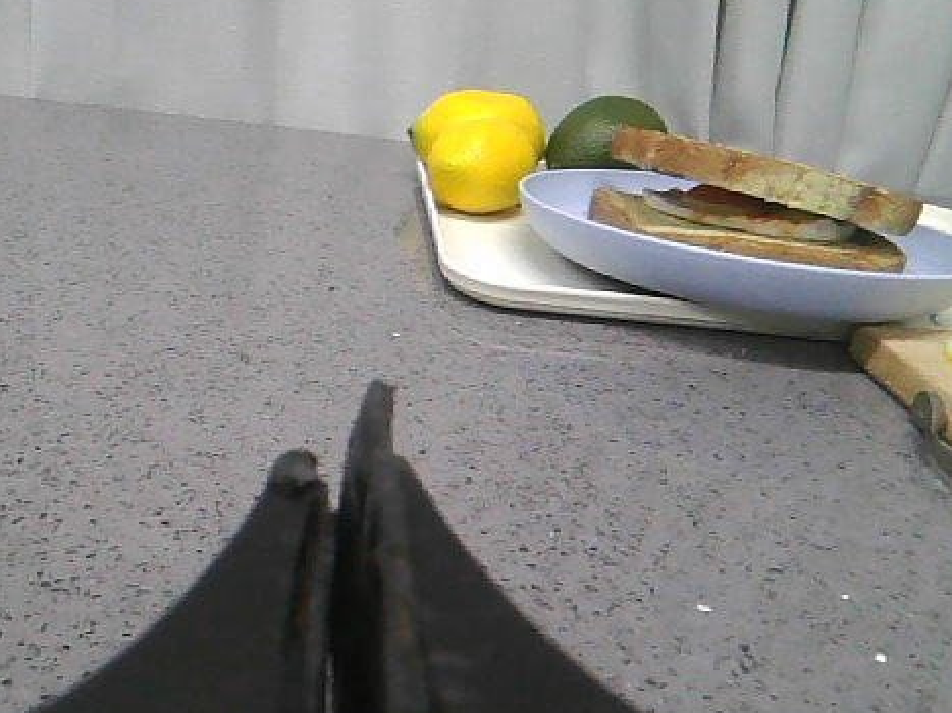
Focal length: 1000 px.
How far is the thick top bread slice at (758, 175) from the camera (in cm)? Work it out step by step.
Real size: about 15.5 cm
Opposite edges: (614, 136), (919, 219)
Size in pixels = sqrt((919 - 614)^2 + (219 - 136)^2) = 316 px
Distance = focal length * real size / size in pixels = 1000 * 15.5 / 316 = 49.1 cm
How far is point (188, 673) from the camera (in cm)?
7.1
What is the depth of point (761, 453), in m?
0.353
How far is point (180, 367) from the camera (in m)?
0.367
